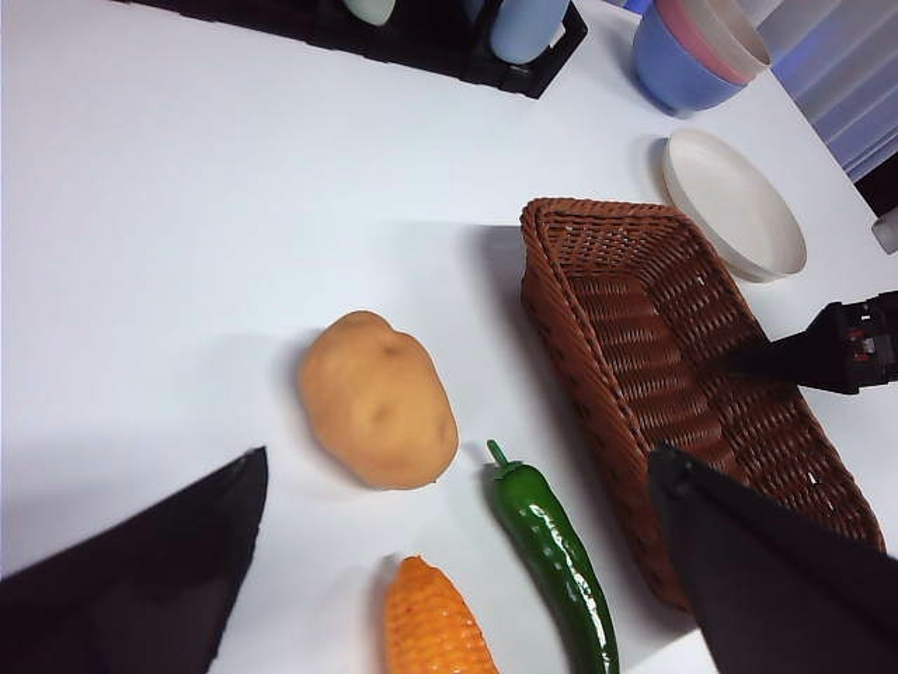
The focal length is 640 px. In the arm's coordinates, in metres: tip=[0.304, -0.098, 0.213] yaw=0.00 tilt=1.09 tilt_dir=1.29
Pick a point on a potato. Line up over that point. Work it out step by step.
Potato: at (376, 400)
Going straight down, the gripper lands at: (242, 656)
Error right in the image ~ 0.024 m
Error up in the image ~ 0.095 m
Image right, in the arm's axes = (cos(yaw), sin(yaw)) = (cos(0.00), sin(0.00)) = (1.000, 0.000)
Image up, in the arm's axes = (-sin(yaw), cos(yaw)) = (0.000, 1.000)
Move = error right * image right + error up * image up = 0.024 * (1.000, 0.000) + 0.095 * (0.000, 1.000) = (0.024, 0.095) m
Goal = tip + move = (0.304, -0.098) + (0.024, 0.095) = (0.328, -0.003) m
Distance to move = sqrt(0.024**2 + 0.095**2) = 0.098 m
Lined up before moving (within 0.02 m)? 0.098 >= 0.02, so no
